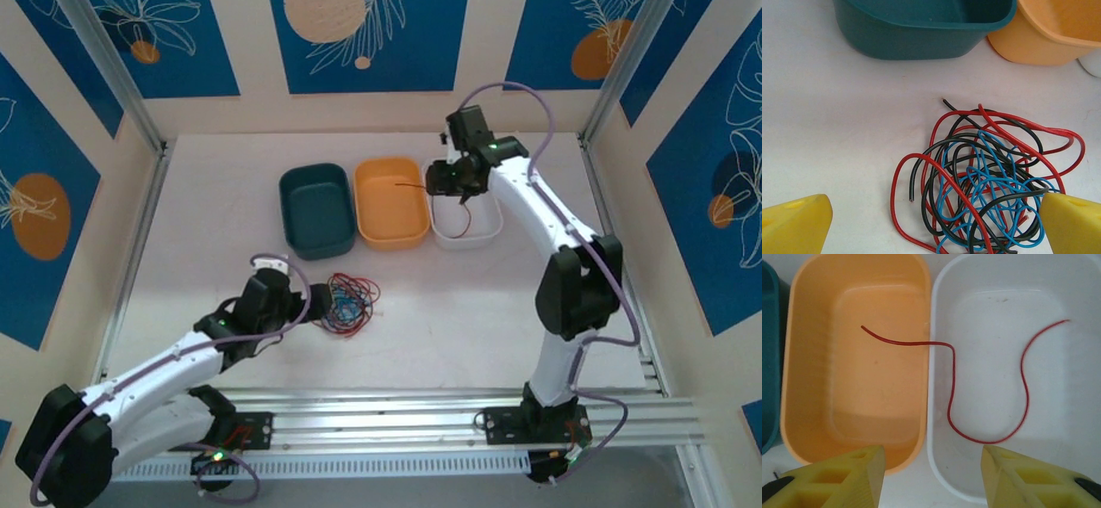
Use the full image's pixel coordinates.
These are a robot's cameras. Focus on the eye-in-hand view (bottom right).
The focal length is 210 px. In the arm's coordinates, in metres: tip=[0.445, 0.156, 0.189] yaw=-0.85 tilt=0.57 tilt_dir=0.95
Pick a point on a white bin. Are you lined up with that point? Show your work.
White bin: at (1080, 286)
Spot straight below the gripper: (952, 420)
Offset right in the picture ≈ 0.133 m
Offset up in the picture ≈ 0.143 m
Picture right, in the arm's axes = (cos(yaw), sin(yaw)) = (cos(-0.85), sin(-0.85)) = (0.660, -0.751)
Picture up, in the arm's axes = (-sin(yaw), cos(yaw)) = (0.751, 0.660)
Move = offset right · picture right + offset up · picture up = 0.133 · (0.660, -0.751) + 0.143 · (0.751, 0.660) = (0.195, -0.006) m
Target = tip + move = (0.445, 0.156) + (0.195, -0.006) = (0.640, 0.150) m
Length of the move = √(0.195² + (-0.006)²) = 0.195 m
Lined up (within 0.02 m)? 0.195 ≥ 0.02, so no
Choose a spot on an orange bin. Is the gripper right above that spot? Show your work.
Orange bin: at (921, 307)
Spot straight below the gripper: (952, 420)
Offset right in the picture ≈ -0.040 m
Offset up in the picture ≈ 0.146 m
Picture right, in the arm's axes = (cos(yaw), sin(yaw)) = (cos(-0.85), sin(-0.85)) = (0.660, -0.751)
Picture up, in the arm's axes = (-sin(yaw), cos(yaw)) = (0.751, 0.660)
Move = offset right · picture right + offset up · picture up = -0.040 · (0.660, -0.751) + 0.146 · (0.751, 0.660) = (0.083, 0.126) m
Target = tip + move = (0.445, 0.156) + (0.083, 0.126) = (0.528, 0.282) m
Length of the move = √(0.083² + 0.126²) = 0.151 m
Lined up (within 0.02 m)? 0.151 ≥ 0.02, so no
